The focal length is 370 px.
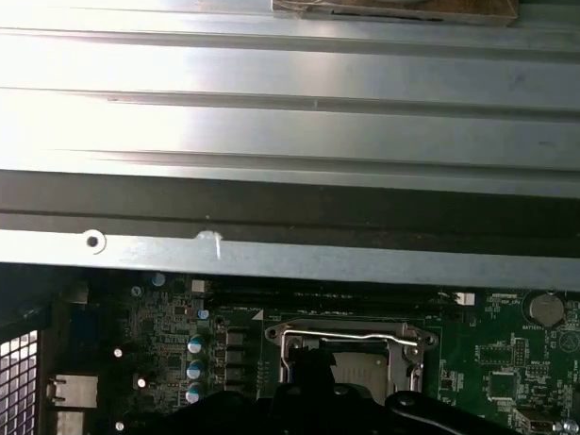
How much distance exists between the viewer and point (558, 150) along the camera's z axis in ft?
0.827

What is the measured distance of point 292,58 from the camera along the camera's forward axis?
0.815ft

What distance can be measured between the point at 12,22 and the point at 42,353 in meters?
0.210

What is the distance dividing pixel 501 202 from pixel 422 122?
193mm

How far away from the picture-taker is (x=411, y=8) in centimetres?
24.4

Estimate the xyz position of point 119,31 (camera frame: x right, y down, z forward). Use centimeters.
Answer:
(-11.1, -12.1, 24.2)

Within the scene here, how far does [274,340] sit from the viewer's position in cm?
22.2

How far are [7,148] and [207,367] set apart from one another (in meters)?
0.192

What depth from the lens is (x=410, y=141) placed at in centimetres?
25.3

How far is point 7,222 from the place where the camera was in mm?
73

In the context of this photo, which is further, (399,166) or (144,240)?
(399,166)

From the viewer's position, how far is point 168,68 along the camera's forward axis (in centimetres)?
24.6

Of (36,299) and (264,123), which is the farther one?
(264,123)

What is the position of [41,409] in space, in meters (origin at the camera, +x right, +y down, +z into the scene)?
(-0.127, 0.098, 0.186)

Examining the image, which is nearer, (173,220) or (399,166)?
(173,220)

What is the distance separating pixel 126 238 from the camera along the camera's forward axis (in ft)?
0.242

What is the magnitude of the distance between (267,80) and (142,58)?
8.3cm

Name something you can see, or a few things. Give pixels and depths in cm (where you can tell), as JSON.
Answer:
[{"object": "thin wire lever", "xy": [345, 337]}, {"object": "cpu", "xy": [359, 367], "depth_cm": 21.8}]
